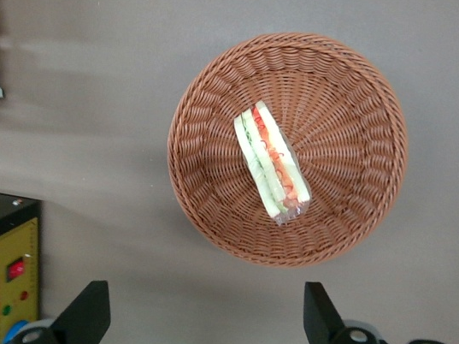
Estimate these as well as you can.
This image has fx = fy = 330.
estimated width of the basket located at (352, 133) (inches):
11.5
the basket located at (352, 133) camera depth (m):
0.436
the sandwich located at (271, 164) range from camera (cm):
37.2
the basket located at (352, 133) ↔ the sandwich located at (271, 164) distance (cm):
13.9
